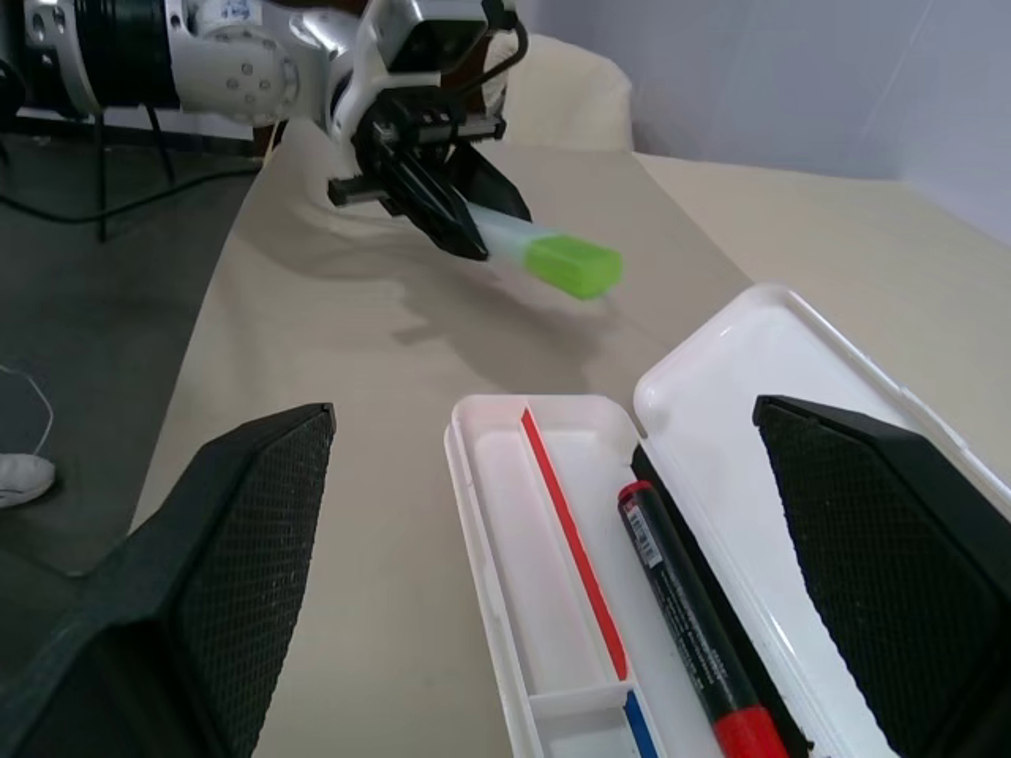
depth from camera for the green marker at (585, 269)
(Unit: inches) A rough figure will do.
It's roughly 10 inches from the lens.

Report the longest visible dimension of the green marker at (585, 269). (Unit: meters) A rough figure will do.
It's about 0.07 meters long.

